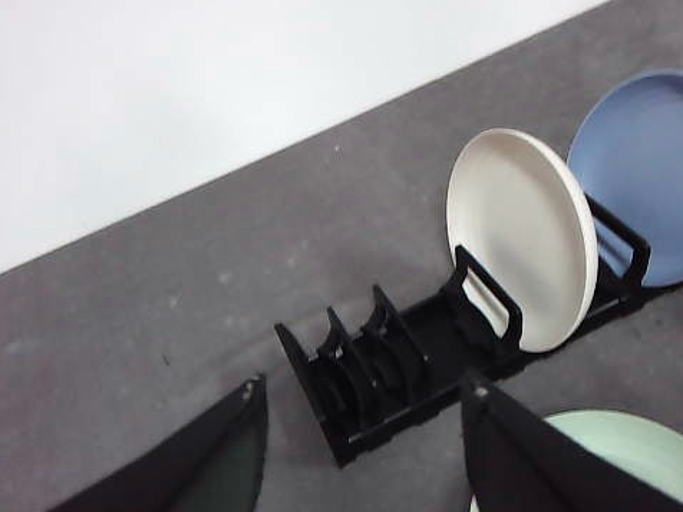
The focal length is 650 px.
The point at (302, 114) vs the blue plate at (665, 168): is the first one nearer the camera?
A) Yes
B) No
B
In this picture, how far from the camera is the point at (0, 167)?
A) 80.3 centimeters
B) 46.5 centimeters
A
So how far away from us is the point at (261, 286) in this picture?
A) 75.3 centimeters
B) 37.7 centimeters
A
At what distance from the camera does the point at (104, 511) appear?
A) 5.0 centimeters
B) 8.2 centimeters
B
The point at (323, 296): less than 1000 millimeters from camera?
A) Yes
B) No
A
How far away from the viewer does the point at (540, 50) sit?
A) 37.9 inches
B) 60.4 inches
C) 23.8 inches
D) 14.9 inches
A
